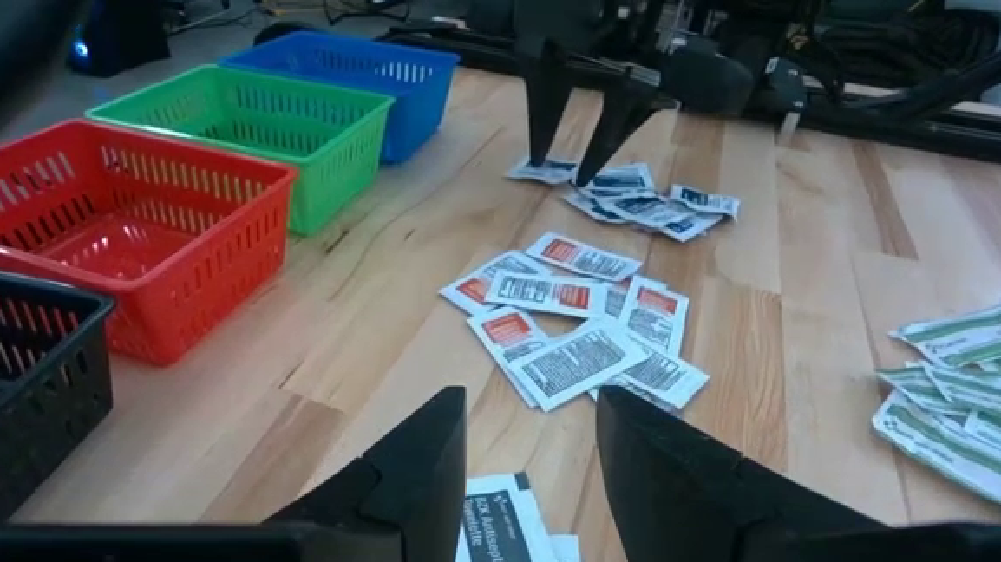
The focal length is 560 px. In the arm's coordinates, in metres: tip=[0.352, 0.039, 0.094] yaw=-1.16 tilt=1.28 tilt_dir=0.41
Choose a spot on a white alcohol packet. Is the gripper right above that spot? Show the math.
White alcohol packet: pixel (505, 561)
Where the gripper would land: below the picture
Offset right in the picture ≈ -0.001 m
Offset up in the picture ≈ 0.027 m
Picture right, in the arm's axes = (cos(yaw), sin(yaw)) = (cos(-1.16), sin(-1.16)) = (0.399, -0.917)
Picture up, in the arm's axes = (-sin(yaw), cos(yaw)) = (0.917, 0.399)
Move = offset right * picture right + offset up * picture up = -0.001 * (0.399, -0.917) + 0.027 * (0.917, 0.399) = (0.024, 0.012) m
New position = tip + move = (0.352, 0.039) + (0.024, 0.012) = (0.376, 0.051) m
Length of the move = sqrt(0.024^2 + 0.012^2) = 0.027 m
Lined up (within 0.02 m)? 0.027 >= 0.02, so no
